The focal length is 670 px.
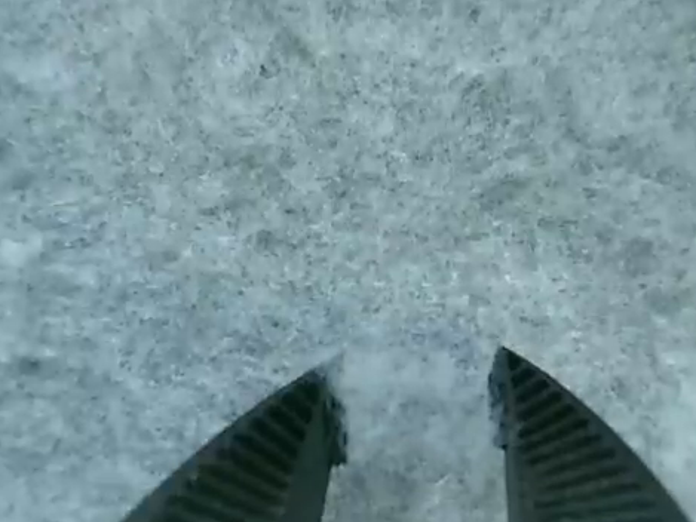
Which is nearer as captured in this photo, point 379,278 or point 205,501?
point 205,501

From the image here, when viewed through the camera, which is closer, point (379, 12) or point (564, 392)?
point (564, 392)

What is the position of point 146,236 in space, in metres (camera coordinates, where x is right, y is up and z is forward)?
(-0.041, 0.005, 0.138)

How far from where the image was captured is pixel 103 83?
0.14 metres

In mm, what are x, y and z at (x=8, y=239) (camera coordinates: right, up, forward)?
(-69, 4, 141)

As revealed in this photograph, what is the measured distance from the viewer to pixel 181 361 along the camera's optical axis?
136 mm

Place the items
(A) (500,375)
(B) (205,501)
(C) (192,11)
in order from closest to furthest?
(B) (205,501) → (A) (500,375) → (C) (192,11)

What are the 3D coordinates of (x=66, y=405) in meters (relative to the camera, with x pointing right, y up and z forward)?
(-0.056, -0.029, 0.138)

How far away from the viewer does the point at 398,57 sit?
13.4cm

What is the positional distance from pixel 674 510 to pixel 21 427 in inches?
4.75

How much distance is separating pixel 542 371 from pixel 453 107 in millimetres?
54

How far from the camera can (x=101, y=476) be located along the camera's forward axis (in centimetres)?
13.6

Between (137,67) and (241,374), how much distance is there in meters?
0.07

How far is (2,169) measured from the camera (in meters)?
0.14

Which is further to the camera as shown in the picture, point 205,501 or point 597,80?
point 597,80

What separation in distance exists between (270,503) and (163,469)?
5.0 cm

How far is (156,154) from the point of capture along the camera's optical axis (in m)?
0.14

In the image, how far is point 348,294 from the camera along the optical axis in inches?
5.22

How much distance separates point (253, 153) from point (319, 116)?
0.01 meters

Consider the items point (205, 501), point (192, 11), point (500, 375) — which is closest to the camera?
point (205, 501)

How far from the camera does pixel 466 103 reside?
132 mm

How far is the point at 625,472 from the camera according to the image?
0.298 feet

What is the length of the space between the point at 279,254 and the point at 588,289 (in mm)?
61
